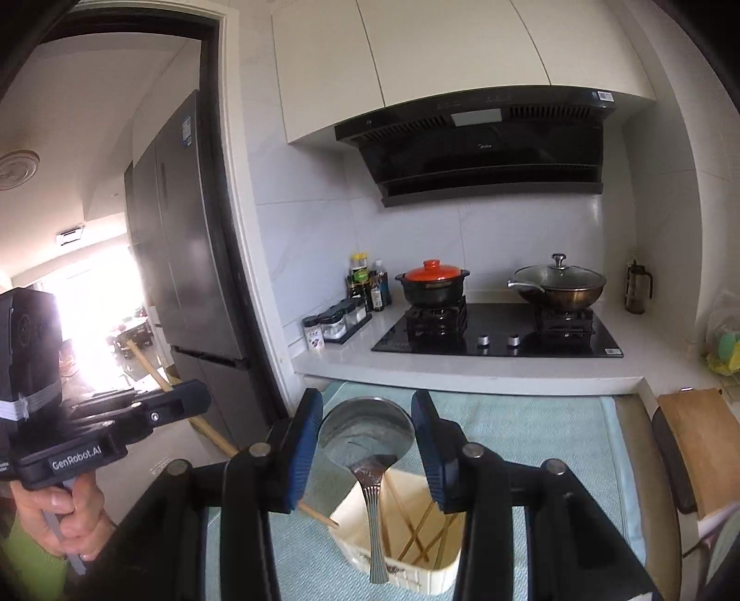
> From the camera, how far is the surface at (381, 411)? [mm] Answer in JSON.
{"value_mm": 120}
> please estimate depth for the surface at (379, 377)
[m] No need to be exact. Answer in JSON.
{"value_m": 0.73}
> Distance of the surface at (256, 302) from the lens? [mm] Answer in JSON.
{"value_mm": 784}
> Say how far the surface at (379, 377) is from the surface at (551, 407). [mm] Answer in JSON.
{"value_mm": 438}
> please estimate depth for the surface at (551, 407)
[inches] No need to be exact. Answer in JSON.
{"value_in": 20}
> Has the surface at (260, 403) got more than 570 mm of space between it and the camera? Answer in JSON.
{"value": true}
